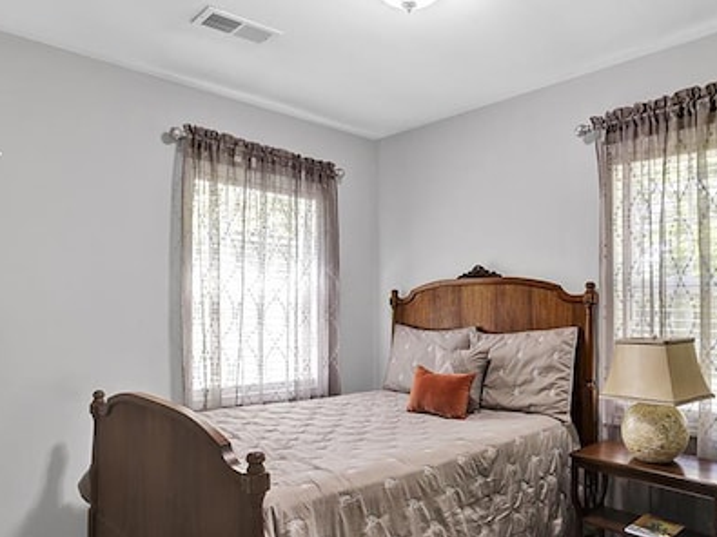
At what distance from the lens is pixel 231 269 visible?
11.4 feet

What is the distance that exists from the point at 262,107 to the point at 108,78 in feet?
3.10

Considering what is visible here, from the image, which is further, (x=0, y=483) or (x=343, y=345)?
(x=343, y=345)

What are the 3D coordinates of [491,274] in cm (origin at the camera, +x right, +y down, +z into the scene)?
(84, 5, 353)

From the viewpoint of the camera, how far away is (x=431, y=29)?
9.11 feet

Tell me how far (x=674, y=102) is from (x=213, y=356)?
278 cm

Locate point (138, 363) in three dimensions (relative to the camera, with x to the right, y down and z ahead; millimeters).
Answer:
(-1207, 534, 3132)

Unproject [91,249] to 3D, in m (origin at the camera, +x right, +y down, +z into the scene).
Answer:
(-1.39, -0.09, 3.03)

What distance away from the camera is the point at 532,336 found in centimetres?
313

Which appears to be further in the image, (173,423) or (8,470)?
(8,470)

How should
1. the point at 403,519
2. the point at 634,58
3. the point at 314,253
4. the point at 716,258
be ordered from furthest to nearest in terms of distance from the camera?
the point at 314,253
the point at 634,58
the point at 716,258
the point at 403,519

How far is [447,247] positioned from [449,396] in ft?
4.24

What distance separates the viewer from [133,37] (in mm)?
2925

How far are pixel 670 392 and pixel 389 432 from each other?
1194 mm

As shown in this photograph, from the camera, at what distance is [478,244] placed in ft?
12.1

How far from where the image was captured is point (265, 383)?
3.56m

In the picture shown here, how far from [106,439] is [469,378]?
5.85 ft

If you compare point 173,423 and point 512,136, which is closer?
point 173,423

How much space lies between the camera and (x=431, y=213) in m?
4.02

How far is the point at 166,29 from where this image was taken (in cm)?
284

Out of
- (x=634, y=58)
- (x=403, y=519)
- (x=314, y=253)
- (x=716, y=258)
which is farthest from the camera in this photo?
(x=314, y=253)

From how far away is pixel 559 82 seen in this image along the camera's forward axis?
3319mm

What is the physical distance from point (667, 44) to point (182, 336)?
2.99 meters
